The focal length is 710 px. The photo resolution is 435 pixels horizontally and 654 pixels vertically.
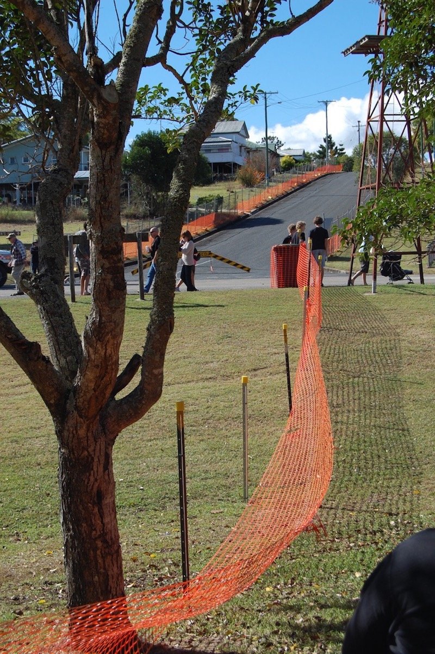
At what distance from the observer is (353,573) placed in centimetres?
538

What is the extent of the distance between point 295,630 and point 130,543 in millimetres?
2344

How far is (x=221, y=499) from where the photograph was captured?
750 centimetres

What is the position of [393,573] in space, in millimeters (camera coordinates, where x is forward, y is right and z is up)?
(2123, 523, -734)

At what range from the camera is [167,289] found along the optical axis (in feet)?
14.1

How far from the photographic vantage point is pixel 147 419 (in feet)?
33.4

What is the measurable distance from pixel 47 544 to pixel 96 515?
2453 millimetres

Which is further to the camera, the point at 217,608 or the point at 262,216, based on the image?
the point at 262,216

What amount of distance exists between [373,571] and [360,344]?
36.5ft

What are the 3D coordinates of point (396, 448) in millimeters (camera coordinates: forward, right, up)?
(8594, 2149, -1459)

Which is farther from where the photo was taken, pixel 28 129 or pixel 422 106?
pixel 422 106

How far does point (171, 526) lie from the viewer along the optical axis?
6984mm

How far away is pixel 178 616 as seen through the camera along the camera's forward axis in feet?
13.1

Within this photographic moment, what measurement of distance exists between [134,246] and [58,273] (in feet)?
109

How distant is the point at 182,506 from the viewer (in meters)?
5.00

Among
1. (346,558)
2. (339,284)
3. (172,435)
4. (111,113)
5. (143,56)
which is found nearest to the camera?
(111,113)

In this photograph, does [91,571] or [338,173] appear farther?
[338,173]

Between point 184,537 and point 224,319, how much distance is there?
10.3 meters

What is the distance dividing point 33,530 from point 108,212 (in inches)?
162

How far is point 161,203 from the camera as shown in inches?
1880

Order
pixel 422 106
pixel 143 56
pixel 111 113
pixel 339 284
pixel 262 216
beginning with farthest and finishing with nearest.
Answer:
pixel 262 216
pixel 339 284
pixel 422 106
pixel 143 56
pixel 111 113

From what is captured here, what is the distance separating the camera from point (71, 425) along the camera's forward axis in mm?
4344

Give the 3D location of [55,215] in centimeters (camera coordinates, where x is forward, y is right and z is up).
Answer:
(492, -112, 77)
